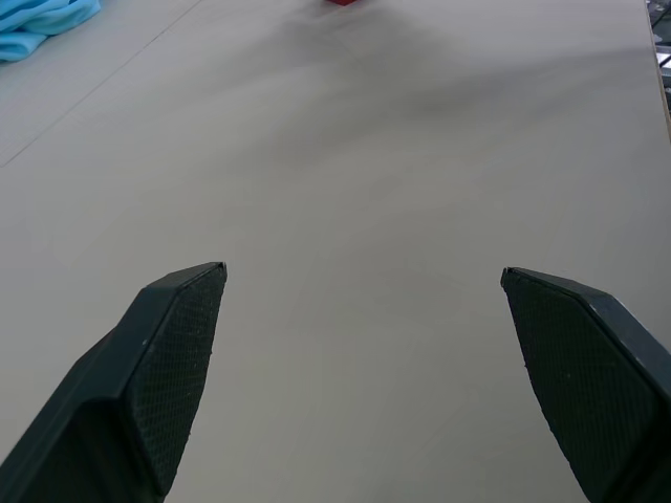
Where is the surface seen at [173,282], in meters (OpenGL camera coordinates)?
(-0.031, -0.006, -0.079)

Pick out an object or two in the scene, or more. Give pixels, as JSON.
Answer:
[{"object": "red cube", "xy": [341, 3]}]

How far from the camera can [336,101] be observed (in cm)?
30.5

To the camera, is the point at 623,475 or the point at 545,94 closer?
the point at 623,475

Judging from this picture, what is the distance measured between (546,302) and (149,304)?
75mm

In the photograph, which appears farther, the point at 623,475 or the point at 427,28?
the point at 427,28

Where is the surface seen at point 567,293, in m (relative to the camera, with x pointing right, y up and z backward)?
(0.043, -0.008, -0.077)

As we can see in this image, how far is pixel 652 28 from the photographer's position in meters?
0.295

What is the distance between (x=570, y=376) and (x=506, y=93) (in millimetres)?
245

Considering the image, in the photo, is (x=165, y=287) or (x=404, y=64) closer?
(x=165, y=287)

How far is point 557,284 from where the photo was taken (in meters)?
0.082

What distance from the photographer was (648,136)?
0.227m

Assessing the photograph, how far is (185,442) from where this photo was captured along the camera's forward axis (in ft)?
0.243

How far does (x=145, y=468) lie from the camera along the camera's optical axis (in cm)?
6.2

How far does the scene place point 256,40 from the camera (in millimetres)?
405

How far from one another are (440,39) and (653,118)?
172 millimetres

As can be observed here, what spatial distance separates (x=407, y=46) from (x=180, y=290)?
1.087ft

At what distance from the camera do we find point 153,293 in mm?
73
